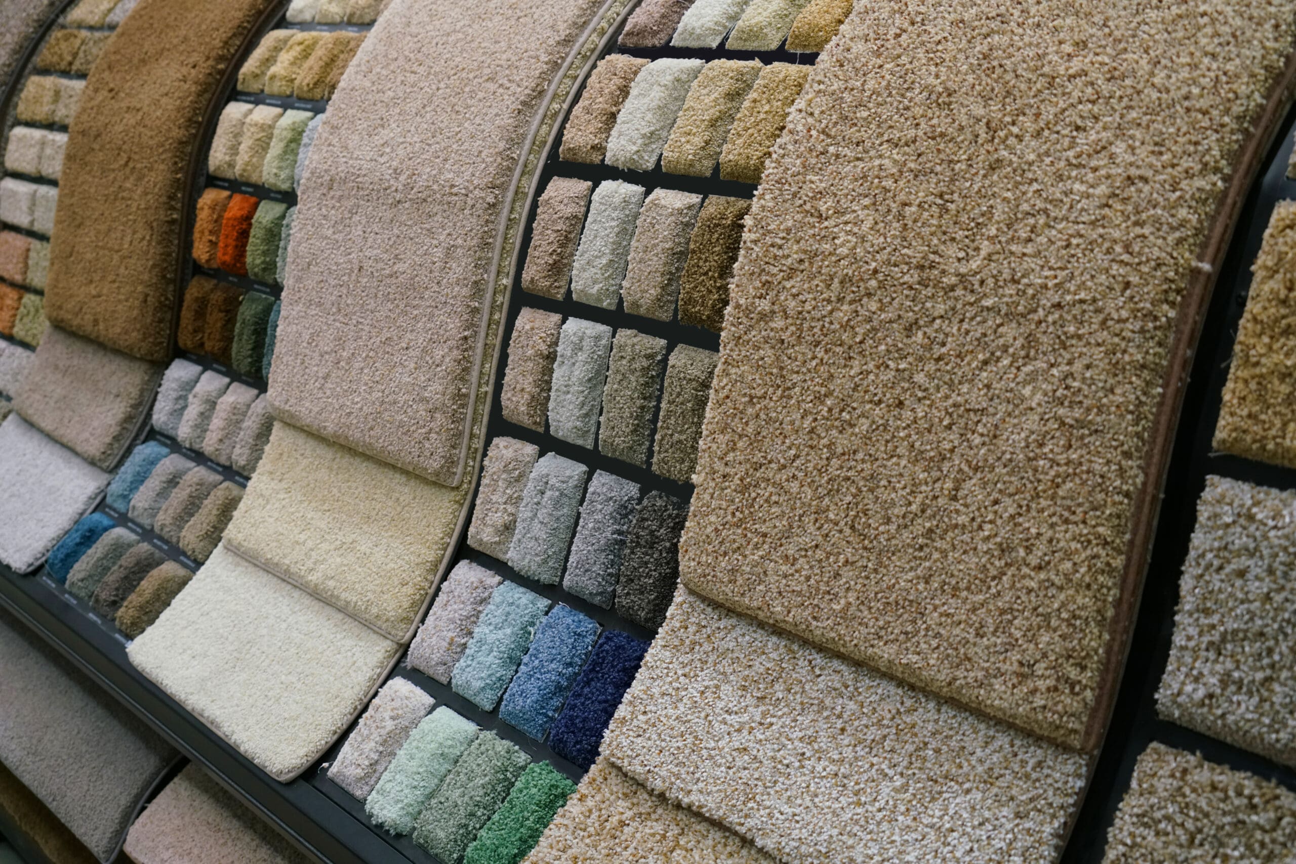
For a 0.6 metres opening, is the carpet sample near (257,656) narrow enough? (Y/N) Y.
What's the length of the vector from the row of carpet swatches near (683,114) to the blue carpet sample near (596,697)? Roughly is fine. Approximately 0.7 metres.
how far away is the white carpet sample near (579,381) from the camera in this shot
Roughly is fine. Approximately 1.7 metres.
check: width of the white carpet sample near (579,381) < 0.1 metres? (Y/N) Y.
